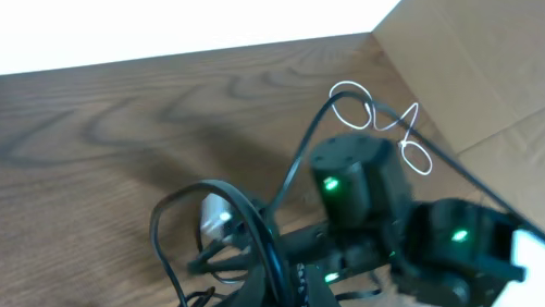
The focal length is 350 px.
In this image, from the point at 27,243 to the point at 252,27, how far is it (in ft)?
1.57

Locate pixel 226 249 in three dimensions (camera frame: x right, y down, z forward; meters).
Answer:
(-0.054, 0.114, 0.420)

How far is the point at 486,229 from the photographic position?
265 mm

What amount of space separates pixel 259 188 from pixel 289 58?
0.32 m

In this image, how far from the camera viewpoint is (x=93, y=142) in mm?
456

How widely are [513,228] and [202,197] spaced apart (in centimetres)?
36.6

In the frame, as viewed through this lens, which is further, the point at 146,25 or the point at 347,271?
the point at 146,25

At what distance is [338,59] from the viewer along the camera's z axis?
2.761 ft

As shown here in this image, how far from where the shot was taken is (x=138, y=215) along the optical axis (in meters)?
0.44

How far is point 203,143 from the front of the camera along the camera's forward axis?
0.54 meters

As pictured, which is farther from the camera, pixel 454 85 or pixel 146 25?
pixel 454 85

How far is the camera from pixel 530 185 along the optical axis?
0.81 meters

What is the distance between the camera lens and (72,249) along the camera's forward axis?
38.9 centimetres

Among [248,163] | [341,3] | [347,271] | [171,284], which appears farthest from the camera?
[341,3]

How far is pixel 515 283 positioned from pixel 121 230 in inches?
15.55

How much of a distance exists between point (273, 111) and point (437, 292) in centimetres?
44.9

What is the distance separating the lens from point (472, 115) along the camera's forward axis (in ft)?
2.80

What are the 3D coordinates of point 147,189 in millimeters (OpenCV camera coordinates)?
(-162, 47, 462)

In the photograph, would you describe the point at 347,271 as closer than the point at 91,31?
Yes

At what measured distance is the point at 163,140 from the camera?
1.664ft

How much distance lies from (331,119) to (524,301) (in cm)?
51.7

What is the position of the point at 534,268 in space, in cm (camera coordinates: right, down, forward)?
(18.6, 8.1, 24.0)

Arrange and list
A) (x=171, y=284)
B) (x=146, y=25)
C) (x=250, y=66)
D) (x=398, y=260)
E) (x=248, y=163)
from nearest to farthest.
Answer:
(x=398, y=260) < (x=171, y=284) < (x=146, y=25) < (x=248, y=163) < (x=250, y=66)
